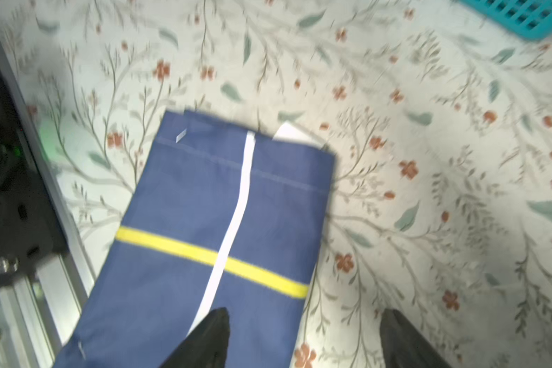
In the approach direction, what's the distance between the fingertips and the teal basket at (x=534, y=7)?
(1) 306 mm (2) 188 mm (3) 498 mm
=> (2) 188 mm
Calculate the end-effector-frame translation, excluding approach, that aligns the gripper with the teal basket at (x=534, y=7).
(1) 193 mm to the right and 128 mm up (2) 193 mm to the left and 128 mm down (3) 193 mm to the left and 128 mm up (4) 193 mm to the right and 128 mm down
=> (1) 193 mm to the right and 128 mm up
